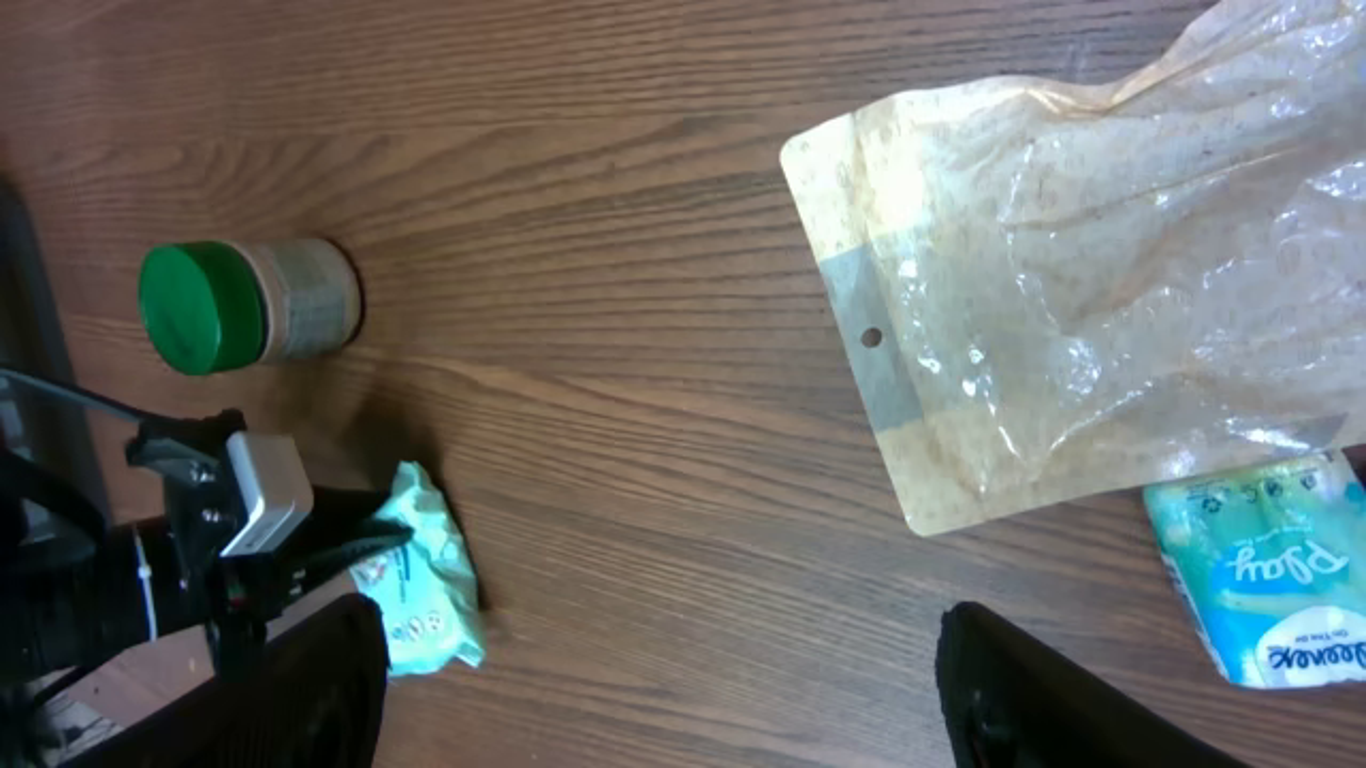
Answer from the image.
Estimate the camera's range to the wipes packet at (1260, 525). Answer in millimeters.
The wipes packet at (1260, 525) has a depth from the camera of 209 millimetres.
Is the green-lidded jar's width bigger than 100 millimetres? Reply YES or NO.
NO.
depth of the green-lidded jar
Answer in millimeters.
Relative to the camera, the green-lidded jar sits at a depth of 333 millimetres.
